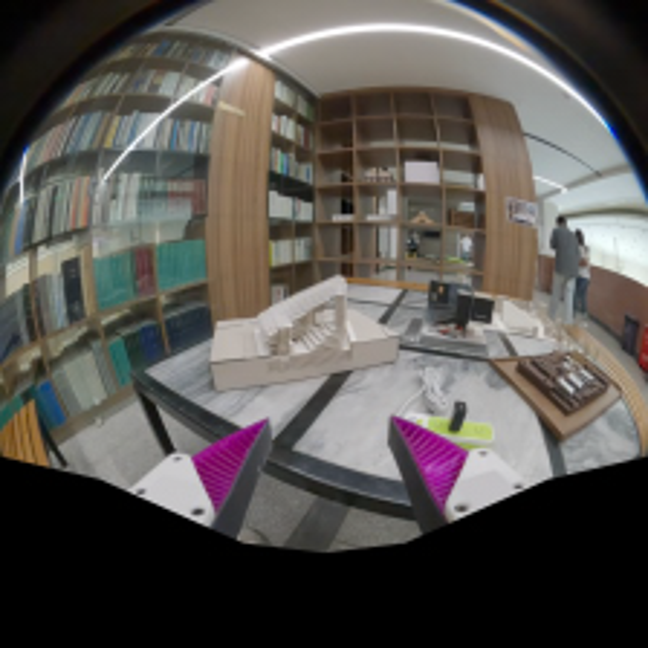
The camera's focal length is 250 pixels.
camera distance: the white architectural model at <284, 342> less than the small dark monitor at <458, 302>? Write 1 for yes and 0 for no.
1

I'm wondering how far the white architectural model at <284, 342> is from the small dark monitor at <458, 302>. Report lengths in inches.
26.9 inches.

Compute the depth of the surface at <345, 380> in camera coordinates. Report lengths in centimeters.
67.8 centimeters.

